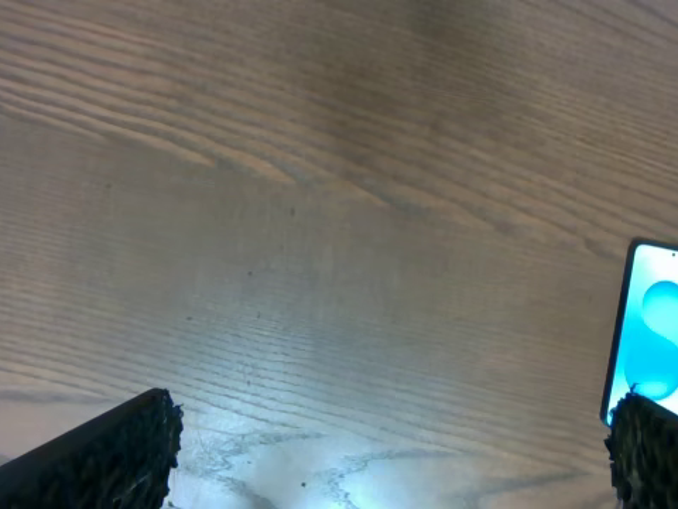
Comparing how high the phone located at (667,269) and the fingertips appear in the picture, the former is higher.
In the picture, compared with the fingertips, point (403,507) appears lower.
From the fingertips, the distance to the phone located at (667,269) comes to 37 cm.
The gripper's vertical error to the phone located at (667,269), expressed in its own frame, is 11 cm down.
